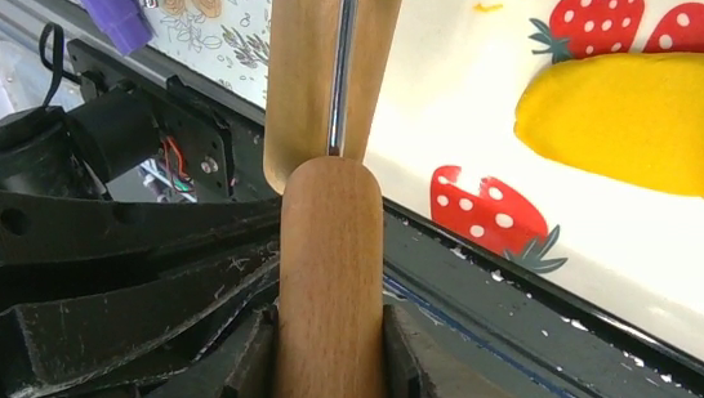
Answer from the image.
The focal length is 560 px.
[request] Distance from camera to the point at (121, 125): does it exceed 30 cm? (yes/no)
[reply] Yes.
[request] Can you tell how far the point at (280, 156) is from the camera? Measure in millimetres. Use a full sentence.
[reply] In camera coordinates, the point at (280, 156) has a depth of 200 mm.
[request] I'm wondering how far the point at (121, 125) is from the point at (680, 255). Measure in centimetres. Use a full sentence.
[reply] The point at (121, 125) lies at a distance from the point at (680, 255) of about 38.4 cm.
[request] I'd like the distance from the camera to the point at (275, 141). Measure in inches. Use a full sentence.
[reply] The depth of the point at (275, 141) is 7.8 in.
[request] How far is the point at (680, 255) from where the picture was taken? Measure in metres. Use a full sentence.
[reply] The distance from the camera to the point at (680, 255) is 0.247 m.
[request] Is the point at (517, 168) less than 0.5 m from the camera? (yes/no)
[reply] Yes.
